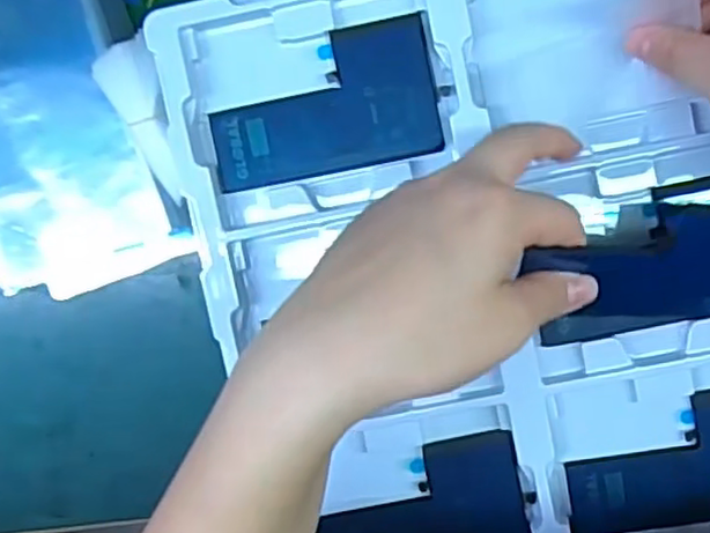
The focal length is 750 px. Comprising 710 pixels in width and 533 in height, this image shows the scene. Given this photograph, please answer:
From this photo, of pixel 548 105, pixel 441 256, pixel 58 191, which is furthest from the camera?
pixel 58 191

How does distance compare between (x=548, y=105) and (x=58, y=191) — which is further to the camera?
(x=58, y=191)

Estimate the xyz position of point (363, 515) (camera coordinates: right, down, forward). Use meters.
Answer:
(0.005, 0.125, 0.380)

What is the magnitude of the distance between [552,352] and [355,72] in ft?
0.54

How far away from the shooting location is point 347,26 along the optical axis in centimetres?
35.6

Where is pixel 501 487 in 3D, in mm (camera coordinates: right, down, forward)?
(73, 110, 367)

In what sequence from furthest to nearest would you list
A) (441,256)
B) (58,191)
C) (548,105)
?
(58,191)
(548,105)
(441,256)

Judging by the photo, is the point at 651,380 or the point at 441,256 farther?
the point at 651,380

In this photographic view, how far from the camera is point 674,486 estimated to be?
354 mm

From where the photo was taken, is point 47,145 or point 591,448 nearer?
point 591,448

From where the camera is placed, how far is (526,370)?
35.4 centimetres

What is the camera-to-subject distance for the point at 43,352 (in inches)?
22.11

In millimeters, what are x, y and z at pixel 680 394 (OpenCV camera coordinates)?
(158, 63, 350)

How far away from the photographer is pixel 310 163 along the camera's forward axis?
1.198 ft

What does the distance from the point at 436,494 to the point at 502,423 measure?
5.0 cm

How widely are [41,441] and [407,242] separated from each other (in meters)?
0.42

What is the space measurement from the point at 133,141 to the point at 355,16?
7.80 inches

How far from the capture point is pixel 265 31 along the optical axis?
0.36 metres

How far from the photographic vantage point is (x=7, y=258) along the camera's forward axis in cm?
52.2

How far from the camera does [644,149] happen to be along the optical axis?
34.2 centimetres

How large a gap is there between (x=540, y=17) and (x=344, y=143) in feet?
0.36

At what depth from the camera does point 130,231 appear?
51.0 centimetres

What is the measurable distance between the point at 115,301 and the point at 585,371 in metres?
0.34
